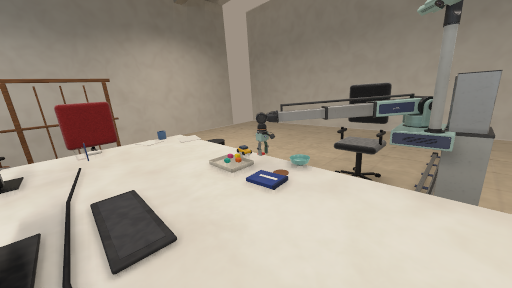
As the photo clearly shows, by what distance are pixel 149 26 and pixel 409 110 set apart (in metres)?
6.614

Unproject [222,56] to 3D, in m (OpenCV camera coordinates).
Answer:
(-1.221, -3.190, 7.331)

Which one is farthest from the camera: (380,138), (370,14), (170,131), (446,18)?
(170,131)

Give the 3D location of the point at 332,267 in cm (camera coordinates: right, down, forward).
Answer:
(19.8, 32.0, 52.1)

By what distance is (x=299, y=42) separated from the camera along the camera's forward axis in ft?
21.174

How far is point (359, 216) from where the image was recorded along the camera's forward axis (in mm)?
715

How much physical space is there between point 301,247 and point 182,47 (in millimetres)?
7039

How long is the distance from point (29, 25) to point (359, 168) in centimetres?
671.8

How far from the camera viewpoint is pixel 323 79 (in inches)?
242.37

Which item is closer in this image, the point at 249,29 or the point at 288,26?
the point at 288,26

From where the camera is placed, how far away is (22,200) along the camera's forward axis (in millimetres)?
1015

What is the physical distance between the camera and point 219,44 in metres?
7.180

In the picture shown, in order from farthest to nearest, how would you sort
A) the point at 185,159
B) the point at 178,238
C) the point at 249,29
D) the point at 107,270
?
the point at 249,29 > the point at 185,159 > the point at 178,238 > the point at 107,270

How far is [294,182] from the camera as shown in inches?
39.77

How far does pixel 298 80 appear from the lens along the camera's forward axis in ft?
22.255

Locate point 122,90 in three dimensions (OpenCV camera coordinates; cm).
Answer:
(-356.1, -142.7, 536.4)

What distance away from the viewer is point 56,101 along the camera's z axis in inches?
178.43

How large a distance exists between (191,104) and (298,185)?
6.433 meters

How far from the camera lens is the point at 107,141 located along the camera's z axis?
2.306 m

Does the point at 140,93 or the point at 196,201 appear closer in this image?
the point at 196,201

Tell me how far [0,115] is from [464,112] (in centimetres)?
687.5

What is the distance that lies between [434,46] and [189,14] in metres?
6.531

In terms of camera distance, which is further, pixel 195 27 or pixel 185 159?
pixel 195 27
